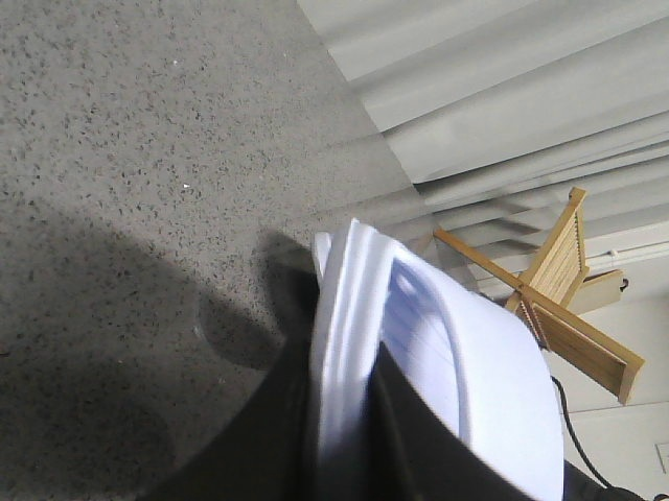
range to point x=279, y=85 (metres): 0.462
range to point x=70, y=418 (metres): 0.196
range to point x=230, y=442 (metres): 0.073
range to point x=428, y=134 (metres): 0.816
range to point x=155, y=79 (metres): 0.294
